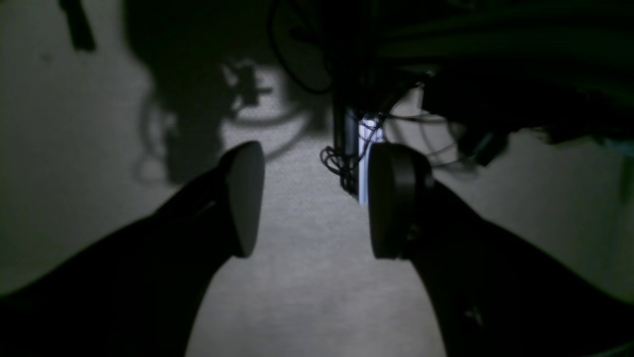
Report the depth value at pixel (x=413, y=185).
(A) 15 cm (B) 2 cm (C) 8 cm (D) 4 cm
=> (C) 8 cm
